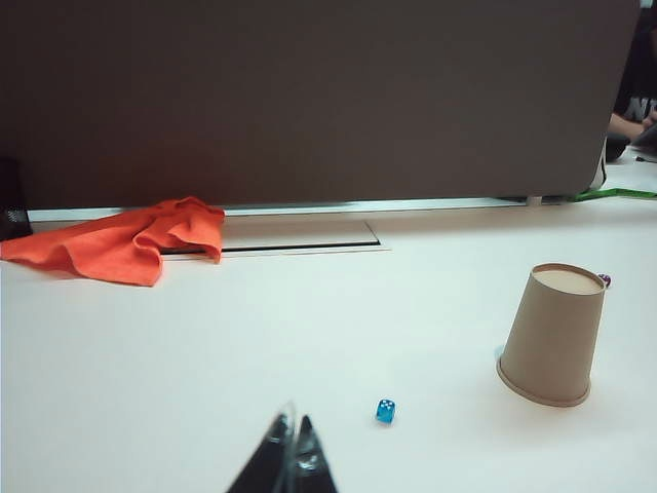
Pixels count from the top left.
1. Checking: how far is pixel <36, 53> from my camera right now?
roughly 56.6 cm
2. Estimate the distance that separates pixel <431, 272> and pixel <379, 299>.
roughly 10.1 cm
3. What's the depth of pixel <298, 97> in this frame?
roughly 65.1 cm
